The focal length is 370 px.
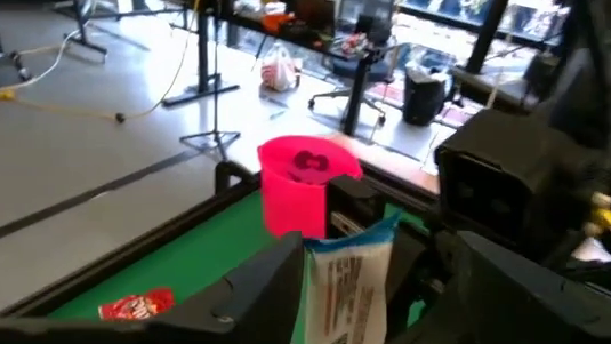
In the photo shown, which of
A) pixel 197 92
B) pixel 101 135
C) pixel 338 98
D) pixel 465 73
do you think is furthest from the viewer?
pixel 338 98

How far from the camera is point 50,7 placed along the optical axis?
4.325m

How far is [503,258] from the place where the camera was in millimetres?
78

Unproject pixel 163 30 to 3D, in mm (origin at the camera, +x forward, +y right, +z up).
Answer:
(4234, -1553, 1560)

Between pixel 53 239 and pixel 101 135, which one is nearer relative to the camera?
pixel 53 239

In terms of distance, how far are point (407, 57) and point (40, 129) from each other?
109.42 inches

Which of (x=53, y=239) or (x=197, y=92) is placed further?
(x=197, y=92)

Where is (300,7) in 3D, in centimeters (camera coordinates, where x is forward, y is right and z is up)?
(214.7, -2.2, 94.0)

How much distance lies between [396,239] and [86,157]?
2.332 metres

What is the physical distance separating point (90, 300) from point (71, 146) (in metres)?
2.113

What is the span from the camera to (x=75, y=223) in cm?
170.0

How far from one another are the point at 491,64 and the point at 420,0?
240.7 centimetres

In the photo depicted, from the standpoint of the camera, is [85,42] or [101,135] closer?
[101,135]

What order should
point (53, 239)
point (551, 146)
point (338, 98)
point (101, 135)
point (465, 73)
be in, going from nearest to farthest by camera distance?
point (551, 146) < point (465, 73) < point (53, 239) < point (101, 135) < point (338, 98)

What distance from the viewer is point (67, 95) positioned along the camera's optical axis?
274.0 centimetres

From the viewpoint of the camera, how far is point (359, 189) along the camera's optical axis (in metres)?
0.212

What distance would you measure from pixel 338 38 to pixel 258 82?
1561 millimetres

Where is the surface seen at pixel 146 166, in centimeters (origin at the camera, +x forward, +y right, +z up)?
(214.4, -88.7, 3.0)

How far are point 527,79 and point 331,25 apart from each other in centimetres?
130.8

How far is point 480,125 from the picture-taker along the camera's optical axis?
0.160 metres

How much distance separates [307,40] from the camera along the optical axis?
197.9 centimetres

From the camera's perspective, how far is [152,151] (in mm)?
2278

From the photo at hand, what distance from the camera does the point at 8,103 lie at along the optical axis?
99.73 inches
